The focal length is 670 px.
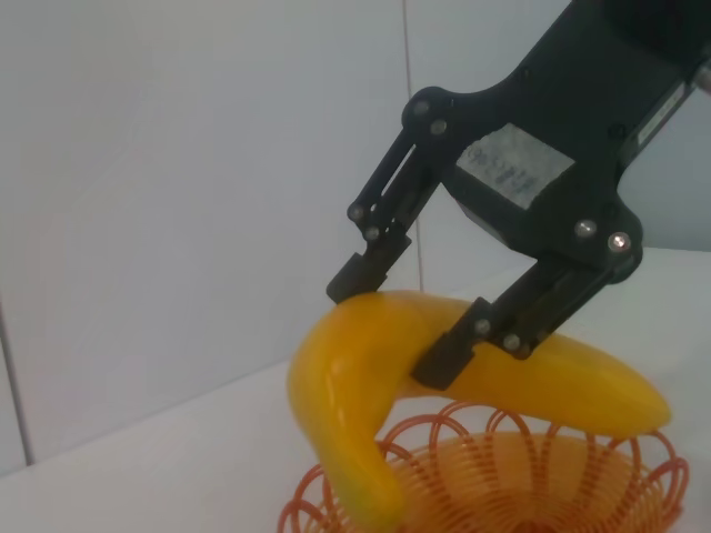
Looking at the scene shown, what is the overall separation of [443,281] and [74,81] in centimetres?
41.5

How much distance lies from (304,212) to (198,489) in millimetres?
249

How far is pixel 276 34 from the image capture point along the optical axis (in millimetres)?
509

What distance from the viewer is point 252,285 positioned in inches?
20.63

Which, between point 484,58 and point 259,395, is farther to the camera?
point 484,58

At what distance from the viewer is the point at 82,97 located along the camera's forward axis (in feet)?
1.355

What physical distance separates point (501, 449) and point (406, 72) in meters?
0.389

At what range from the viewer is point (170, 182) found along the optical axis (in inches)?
18.20

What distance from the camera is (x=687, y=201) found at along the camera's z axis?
0.853 m

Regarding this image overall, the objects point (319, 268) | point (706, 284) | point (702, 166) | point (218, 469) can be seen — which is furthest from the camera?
point (702, 166)

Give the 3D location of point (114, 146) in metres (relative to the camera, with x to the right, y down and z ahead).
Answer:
(-0.147, -0.078, 0.431)

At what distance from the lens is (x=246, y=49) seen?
1.611ft

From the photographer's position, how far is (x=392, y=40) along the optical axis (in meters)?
0.600

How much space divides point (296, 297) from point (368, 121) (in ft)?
0.548

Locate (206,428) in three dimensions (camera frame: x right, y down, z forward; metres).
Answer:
(-0.093, 0.105, 0.448)

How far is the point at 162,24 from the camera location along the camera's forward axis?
44.3cm

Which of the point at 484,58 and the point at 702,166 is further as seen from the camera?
the point at 702,166

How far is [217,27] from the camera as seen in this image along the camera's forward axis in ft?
1.548

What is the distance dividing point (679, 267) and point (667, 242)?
5.44 inches

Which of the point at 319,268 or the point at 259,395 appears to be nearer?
the point at 259,395

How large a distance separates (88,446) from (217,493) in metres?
0.115

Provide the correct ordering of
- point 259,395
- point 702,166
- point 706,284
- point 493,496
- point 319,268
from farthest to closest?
1. point 702,166
2. point 706,284
3. point 319,268
4. point 259,395
5. point 493,496

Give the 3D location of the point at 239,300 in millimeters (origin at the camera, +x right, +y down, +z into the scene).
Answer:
(-83, 23, 517)
